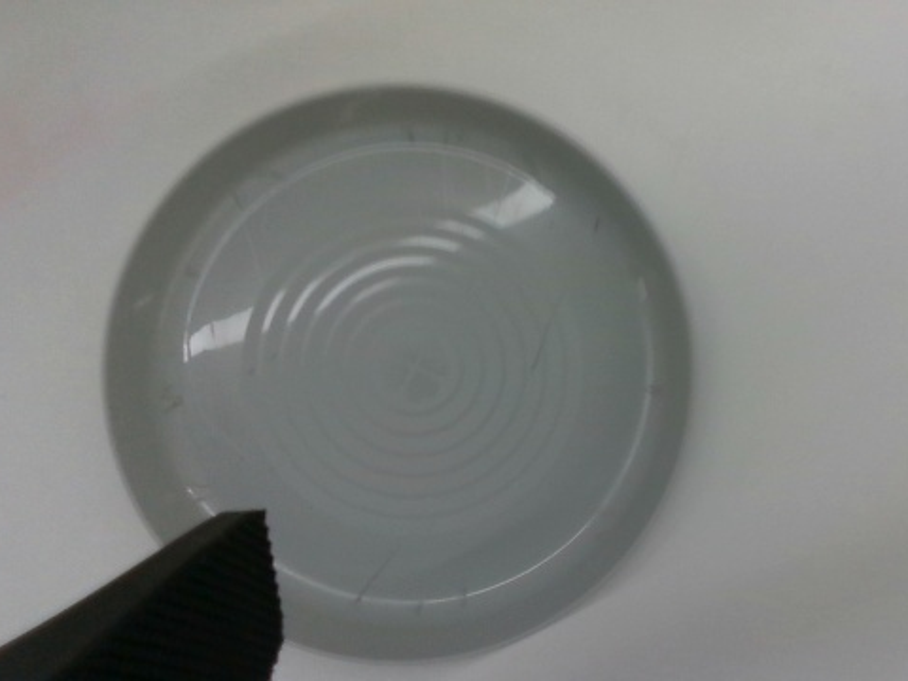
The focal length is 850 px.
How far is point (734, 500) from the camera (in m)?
0.288
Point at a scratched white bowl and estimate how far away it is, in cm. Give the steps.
Position in the image: (398, 352)
Opposite edges: (175, 191), (628, 545)
Size in pixels = √((628 − 175)² + (545 − 191)²) = 575 px
Actual size ≈ 18.9 cm
Distance from the camera = focal length × actual size ÷ size in pixels = 850 × 18.9 ÷ 575 = 27.9 cm
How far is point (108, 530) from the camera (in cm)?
27.5
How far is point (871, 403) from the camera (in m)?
0.291
